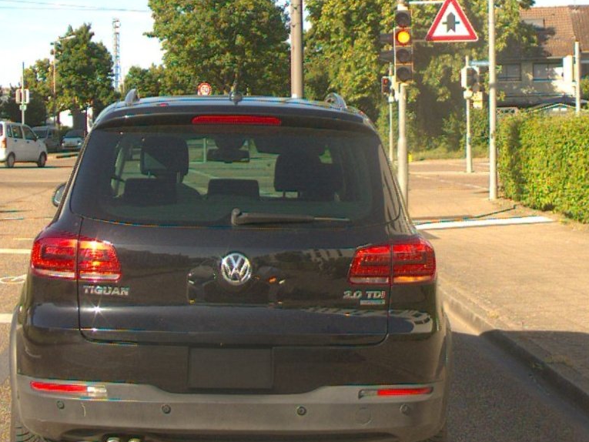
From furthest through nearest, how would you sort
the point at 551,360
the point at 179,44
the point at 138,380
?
1. the point at 179,44
2. the point at 551,360
3. the point at 138,380

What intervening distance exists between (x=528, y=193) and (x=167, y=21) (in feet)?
162

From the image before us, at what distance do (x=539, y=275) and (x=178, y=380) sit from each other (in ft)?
27.0

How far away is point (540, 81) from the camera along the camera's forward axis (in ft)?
234

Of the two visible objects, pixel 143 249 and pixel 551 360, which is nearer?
pixel 143 249

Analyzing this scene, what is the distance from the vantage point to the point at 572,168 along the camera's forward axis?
750 inches

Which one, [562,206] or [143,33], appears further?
[143,33]

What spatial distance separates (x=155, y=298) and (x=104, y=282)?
0.78ft

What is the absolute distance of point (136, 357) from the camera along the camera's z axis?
15.3ft

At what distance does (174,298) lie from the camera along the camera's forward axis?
467cm

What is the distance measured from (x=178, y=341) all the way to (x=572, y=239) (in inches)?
474

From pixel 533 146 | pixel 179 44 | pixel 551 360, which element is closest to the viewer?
pixel 551 360

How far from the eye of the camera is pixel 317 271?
15.4 feet

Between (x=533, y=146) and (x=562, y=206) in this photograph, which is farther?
(x=533, y=146)

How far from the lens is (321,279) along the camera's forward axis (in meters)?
4.67

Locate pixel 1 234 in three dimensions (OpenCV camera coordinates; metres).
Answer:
(-4.26, 0.19, 18.02)

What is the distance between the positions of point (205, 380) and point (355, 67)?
45.6 meters

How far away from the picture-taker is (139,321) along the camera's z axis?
4.63 meters

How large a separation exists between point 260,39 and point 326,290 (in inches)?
2612

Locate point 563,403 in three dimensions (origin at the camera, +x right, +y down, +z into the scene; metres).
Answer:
(1.53, 0.99, 7.22)

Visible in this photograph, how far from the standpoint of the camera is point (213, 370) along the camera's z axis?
4732 millimetres

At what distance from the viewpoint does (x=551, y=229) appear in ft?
57.9

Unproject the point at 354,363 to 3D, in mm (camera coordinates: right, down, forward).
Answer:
(225, 508, 4743)
